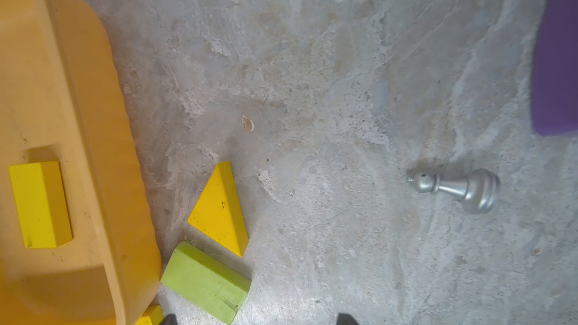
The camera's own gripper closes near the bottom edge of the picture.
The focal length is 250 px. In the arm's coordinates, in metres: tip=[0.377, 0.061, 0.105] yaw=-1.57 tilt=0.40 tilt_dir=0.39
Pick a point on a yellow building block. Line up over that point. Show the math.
Yellow building block: at (39, 194)
Going straight down, the gripper lands at: (278, 244)
Gap right in the picture ≈ -0.174 m
Gap up in the picture ≈ 0.032 m
Picture right, in the arm's axes = (cos(yaw), sin(yaw)) = (cos(-1.57), sin(-1.57)) = (0.001, -1.000)
Picture up, in the arm's axes = (-sin(yaw), cos(yaw)) = (1.000, 0.001)
Move = gap right × picture right + gap up × picture up = -0.174 × (0.001, -1.000) + 0.032 × (1.000, 0.001) = (0.032, 0.174) m
New position = tip + move = (0.377, 0.061) + (0.032, 0.174) = (0.409, 0.235) m
Length of the move = √(0.032² + 0.174²) = 0.177 m
Lined up before moving (within 0.02 m)? 0.177 ≥ 0.02, so no
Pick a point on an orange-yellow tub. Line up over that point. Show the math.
Orange-yellow tub: at (24, 318)
Going straight down, the gripper lands at: (278, 244)
Gap right in the picture ≈ -0.207 m
Gap up in the picture ≈ -0.066 m
Picture right, in the arm's axes = (cos(yaw), sin(yaw)) = (cos(-1.57), sin(-1.57)) = (0.001, -1.000)
Picture up, in the arm's axes = (-sin(yaw), cos(yaw)) = (1.000, 0.001)
Move = gap right × picture right + gap up × picture up = -0.207 × (0.001, -1.000) + (-0.066) × (1.000, 0.001) = (-0.066, 0.207) m
New position = tip + move = (0.377, 0.061) + (-0.066, 0.207) = (0.311, 0.268) m
Length of the move = √((-0.066)² + 0.207²) = 0.217 m
Lined up before moving (within 0.02 m)? 0.217 ≥ 0.02, so no
